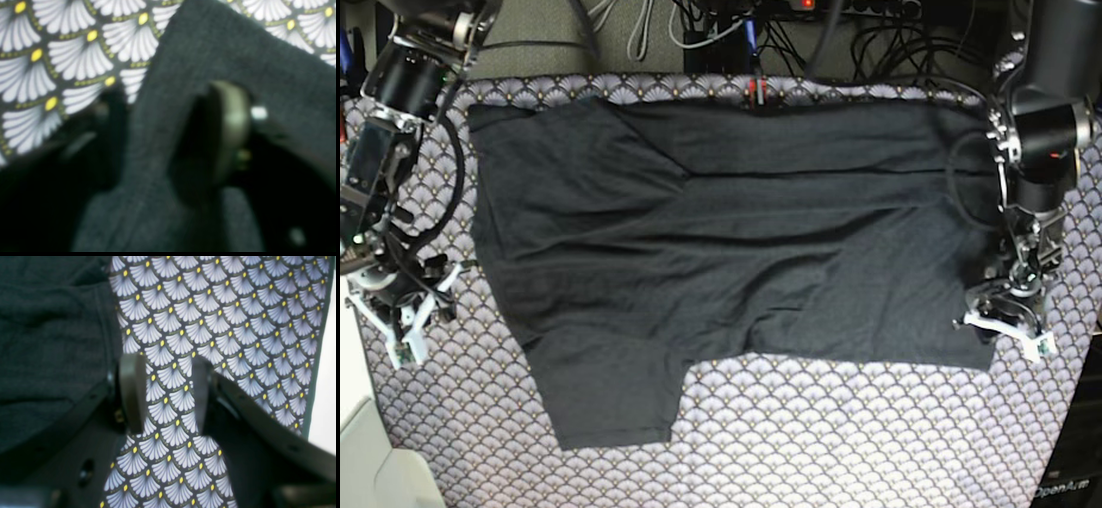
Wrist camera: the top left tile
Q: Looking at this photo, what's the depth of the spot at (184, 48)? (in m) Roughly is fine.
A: around 0.12 meters
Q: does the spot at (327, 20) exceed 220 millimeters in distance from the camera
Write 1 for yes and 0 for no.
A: 0
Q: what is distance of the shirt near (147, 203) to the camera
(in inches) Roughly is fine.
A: around 4 inches
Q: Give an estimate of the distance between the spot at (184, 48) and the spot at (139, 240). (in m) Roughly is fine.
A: around 0.09 meters
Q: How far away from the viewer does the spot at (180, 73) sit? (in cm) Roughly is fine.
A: around 12 centimeters
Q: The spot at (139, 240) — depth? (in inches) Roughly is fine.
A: around 4 inches
